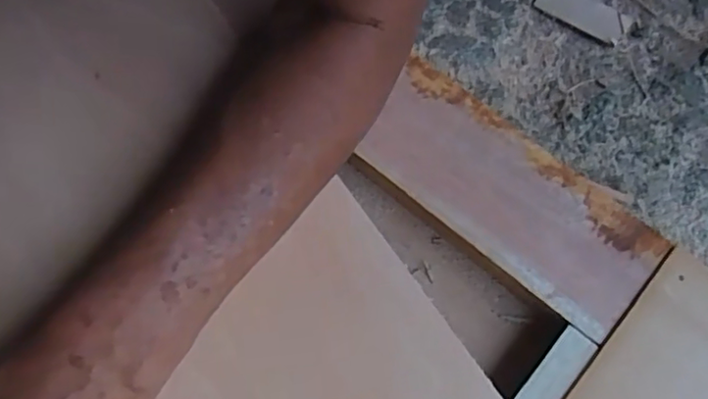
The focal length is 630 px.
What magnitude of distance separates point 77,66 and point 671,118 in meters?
0.434

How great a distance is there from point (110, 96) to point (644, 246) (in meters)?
0.339

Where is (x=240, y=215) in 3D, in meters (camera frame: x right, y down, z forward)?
(-0.056, 0.008, 0.322)

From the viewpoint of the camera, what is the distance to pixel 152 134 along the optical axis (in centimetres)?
39.5

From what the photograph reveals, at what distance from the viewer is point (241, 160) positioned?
31.7cm

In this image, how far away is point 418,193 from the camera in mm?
377

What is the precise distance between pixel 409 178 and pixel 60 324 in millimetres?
197

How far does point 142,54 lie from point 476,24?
0.870ft

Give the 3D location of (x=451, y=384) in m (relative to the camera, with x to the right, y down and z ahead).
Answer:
(0.054, 0.101, 0.336)

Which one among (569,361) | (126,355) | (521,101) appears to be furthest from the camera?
(521,101)

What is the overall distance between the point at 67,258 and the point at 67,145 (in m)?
0.071

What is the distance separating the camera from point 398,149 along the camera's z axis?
1.266 feet

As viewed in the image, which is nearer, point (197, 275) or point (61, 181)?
point (197, 275)

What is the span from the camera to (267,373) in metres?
0.353

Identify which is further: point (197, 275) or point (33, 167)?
point (33, 167)

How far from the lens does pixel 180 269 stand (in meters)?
0.312

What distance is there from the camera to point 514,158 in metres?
0.380

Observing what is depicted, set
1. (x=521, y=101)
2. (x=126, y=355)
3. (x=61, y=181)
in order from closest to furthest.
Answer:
(x=126, y=355)
(x=61, y=181)
(x=521, y=101)

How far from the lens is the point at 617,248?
0.359 m

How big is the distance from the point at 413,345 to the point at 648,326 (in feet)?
0.448

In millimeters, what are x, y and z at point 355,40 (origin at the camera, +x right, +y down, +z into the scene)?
(2, -80, 320)

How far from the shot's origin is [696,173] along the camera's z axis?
0.469 m

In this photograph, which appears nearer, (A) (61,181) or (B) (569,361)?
(B) (569,361)
